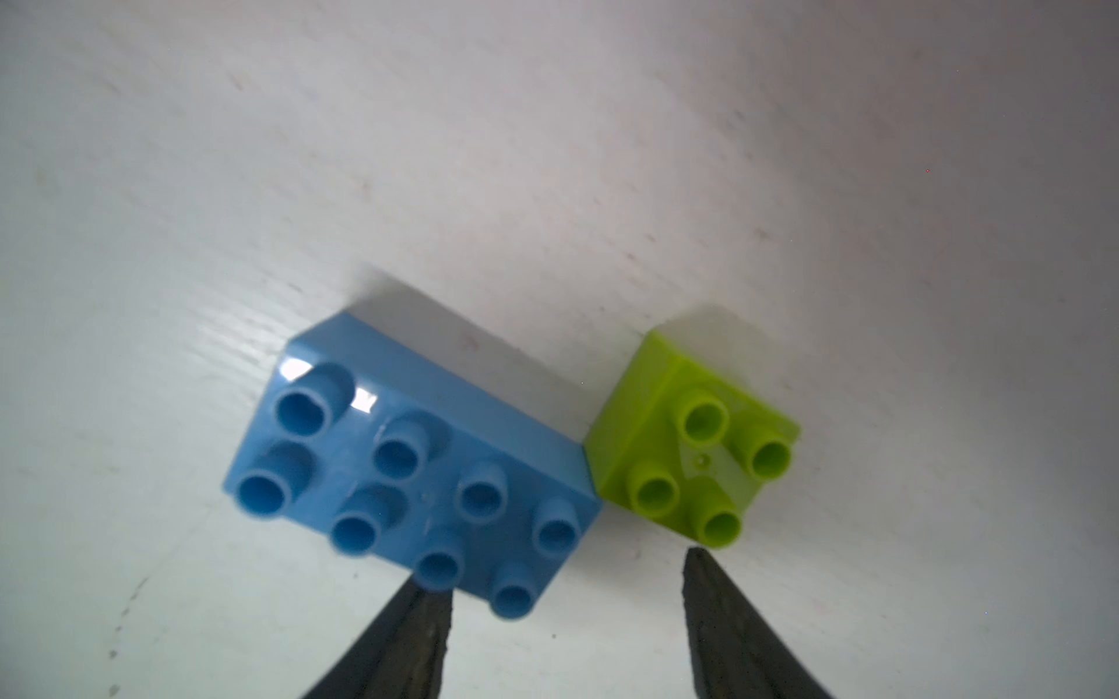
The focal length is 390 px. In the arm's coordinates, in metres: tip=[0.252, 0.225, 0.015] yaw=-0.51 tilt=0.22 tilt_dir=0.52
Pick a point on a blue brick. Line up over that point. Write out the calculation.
Blue brick: at (382, 452)
Where the gripper would land: (556, 539)
Error right in the image ≈ -0.034 m
Error up in the image ≈ 0.038 m
Image right, in the arm's axes = (cos(yaw), sin(yaw)) = (cos(-0.51), sin(-0.51)) = (0.873, -0.488)
Image up, in the arm's axes = (-sin(yaw), cos(yaw)) = (0.488, 0.873)
Move = error right × image right + error up × image up = -0.034 × (0.873, -0.488) + 0.038 × (0.488, 0.873) = (-0.011, 0.050) m
Target = tip + move = (0.252, 0.225) + (-0.011, 0.050) = (0.241, 0.275) m
Distance to move = √((-0.011)² + 0.050²) = 0.051 m
Lined up to begin with (within 0.02 m)? 0.051 ≥ 0.02, so no
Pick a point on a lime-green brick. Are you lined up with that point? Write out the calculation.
Lime-green brick: at (685, 445)
Where the gripper would land: (556, 539)
Error right in the image ≈ 0.024 m
Error up in the image ≈ 0.034 m
Image right, in the arm's axes = (cos(yaw), sin(yaw)) = (cos(-0.51), sin(-0.51)) = (0.873, -0.488)
Image up, in the arm's axes = (-sin(yaw), cos(yaw)) = (0.488, 0.873)
Move = error right × image right + error up × image up = 0.024 × (0.873, -0.488) + 0.034 × (0.488, 0.873) = (0.038, 0.018) m
Target = tip + move = (0.252, 0.225) + (0.038, 0.018) = (0.290, 0.243) m
Distance to move = √(0.038² + 0.018²) = 0.042 m
Lined up (within 0.02 m)? 0.042 ≥ 0.02, so no
